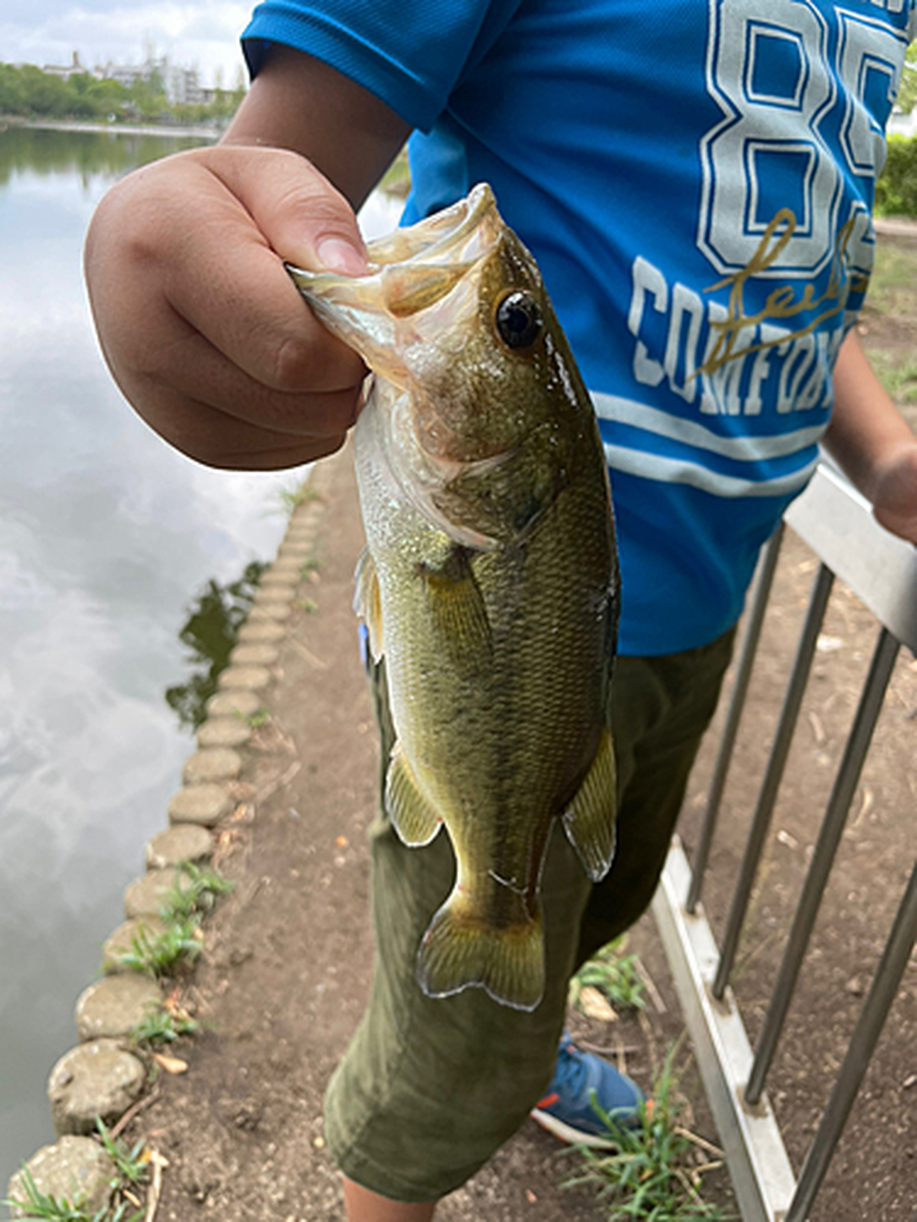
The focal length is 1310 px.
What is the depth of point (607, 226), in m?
0.852
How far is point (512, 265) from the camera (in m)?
0.653
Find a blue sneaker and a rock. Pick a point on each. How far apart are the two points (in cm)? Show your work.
Blue sneaker: pixel (578, 1098), depth ≈ 130.4 cm
Rock: pixel (94, 1086), depth ≈ 131.1 cm
Difference in the image plane ≈ 48.5 cm
Depth difference = 131.1 - 130.4 = 0.7 cm
Total distance = sqrt(difference in the image plane^2 + depth difference^2) = sqrt(48.5^2 + 0.7^2) = 48.5 cm
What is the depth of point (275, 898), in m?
1.630
